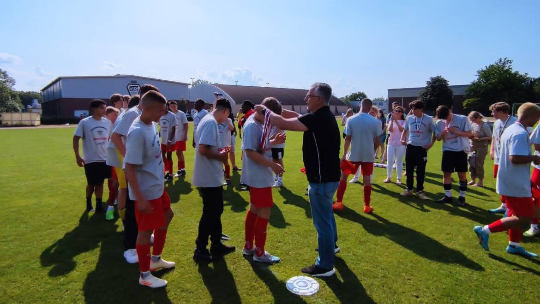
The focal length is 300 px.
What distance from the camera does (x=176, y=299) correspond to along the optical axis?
3.29 metres

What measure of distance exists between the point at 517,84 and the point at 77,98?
82276 mm

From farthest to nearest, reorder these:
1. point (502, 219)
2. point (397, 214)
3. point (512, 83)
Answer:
point (512, 83), point (397, 214), point (502, 219)

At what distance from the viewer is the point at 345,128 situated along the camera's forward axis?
6.71m

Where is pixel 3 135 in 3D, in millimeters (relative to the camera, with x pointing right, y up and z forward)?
(-23118, 1439, 26078)

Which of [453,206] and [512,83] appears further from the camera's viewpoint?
[512,83]

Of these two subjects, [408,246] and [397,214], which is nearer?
[408,246]

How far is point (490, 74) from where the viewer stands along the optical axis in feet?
198

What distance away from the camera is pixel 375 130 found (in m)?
6.07

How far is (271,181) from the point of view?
3.90m

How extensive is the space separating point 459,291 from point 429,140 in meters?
4.22

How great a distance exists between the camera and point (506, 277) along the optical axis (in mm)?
3723

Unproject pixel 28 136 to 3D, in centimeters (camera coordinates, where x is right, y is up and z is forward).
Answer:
(-1962, 124, 2445)

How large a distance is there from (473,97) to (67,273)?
71910mm

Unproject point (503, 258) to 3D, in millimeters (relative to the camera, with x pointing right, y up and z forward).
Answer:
(3256, -1481, 4203)

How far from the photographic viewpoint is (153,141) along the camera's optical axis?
3246 mm

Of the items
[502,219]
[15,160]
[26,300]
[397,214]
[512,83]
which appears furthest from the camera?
[512,83]

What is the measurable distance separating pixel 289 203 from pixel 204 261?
9.72 ft

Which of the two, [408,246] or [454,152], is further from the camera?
[454,152]

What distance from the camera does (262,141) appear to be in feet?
12.2

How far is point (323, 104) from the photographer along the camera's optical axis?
3.47 metres

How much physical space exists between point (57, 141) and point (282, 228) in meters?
21.1

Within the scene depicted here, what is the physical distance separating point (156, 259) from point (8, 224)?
3679mm
